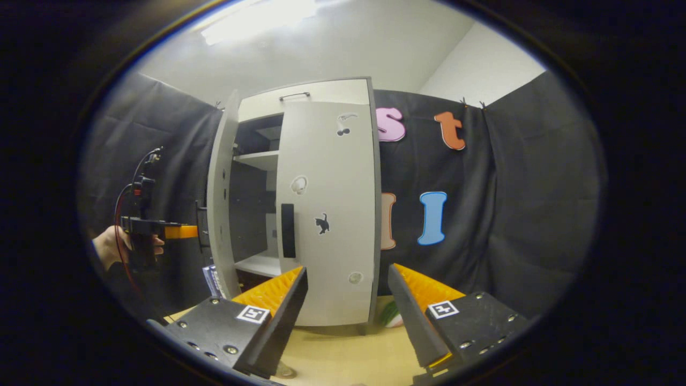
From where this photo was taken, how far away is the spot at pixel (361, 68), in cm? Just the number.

166.6

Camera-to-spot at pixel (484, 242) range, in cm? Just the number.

74.7

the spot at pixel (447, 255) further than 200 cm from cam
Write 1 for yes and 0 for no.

0

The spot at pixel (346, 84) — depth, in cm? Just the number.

47.5

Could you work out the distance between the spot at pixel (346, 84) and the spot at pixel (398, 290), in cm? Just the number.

63.7

